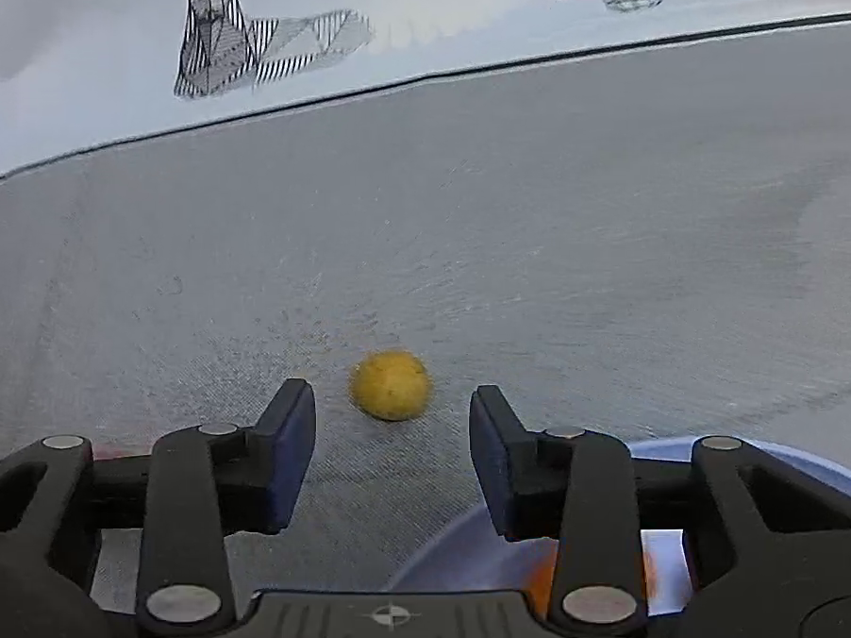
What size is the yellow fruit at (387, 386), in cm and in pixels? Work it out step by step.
Physical size ≈ 3.2 cm
Opposite edges: (347, 386), (433, 386)
Size in pixels = 433 − 347 = 86 px
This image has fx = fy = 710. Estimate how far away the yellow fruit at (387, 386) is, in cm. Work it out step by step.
Distance from the camera = focal length × physical size / size in pixels = 710 × 3.2 / 86 = 26.4 cm
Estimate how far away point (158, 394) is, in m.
0.28
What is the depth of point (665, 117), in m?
0.31
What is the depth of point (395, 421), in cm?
24.9
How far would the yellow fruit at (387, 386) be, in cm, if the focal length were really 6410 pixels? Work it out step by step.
Distance from the camera = focal length × physical size / size in pixels = 6410 × 3.2 / 86 = 238.5 cm
